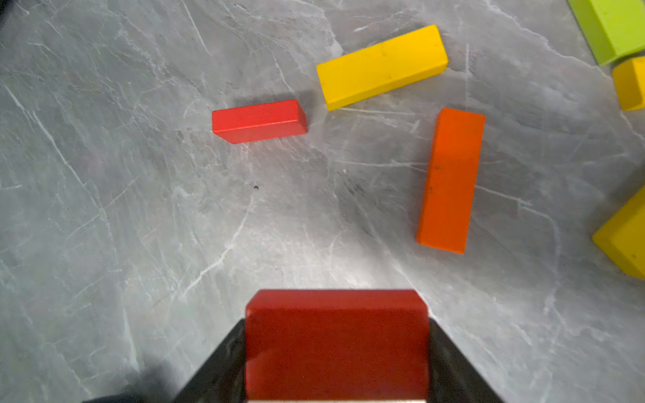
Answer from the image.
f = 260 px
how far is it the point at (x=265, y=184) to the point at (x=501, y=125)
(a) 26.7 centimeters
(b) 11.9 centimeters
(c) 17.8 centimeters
c
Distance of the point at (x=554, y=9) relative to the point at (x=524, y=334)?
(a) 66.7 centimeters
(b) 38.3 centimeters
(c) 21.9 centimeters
c
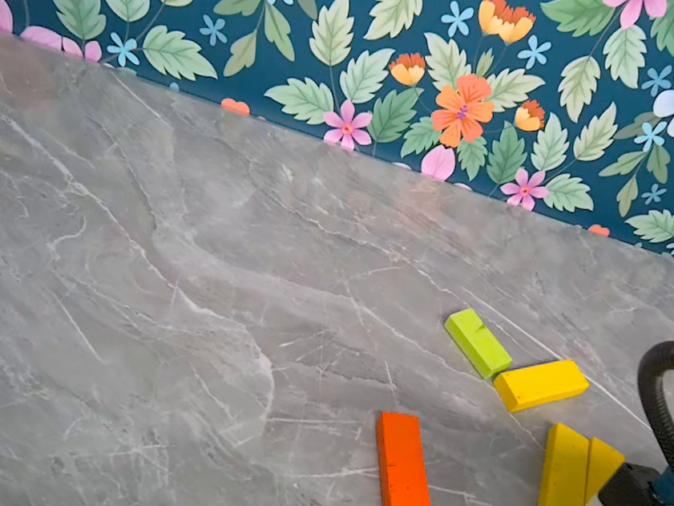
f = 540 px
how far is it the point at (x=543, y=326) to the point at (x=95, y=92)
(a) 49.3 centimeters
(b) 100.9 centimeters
a
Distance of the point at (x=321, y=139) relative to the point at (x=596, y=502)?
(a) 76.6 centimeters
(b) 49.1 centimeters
b
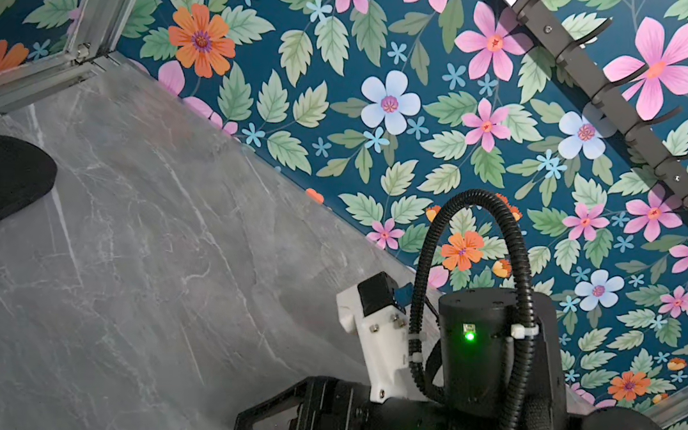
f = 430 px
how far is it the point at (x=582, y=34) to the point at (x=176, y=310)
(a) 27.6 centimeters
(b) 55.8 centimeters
b
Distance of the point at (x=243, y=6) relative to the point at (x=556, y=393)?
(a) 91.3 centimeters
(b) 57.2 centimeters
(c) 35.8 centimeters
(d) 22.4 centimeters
b
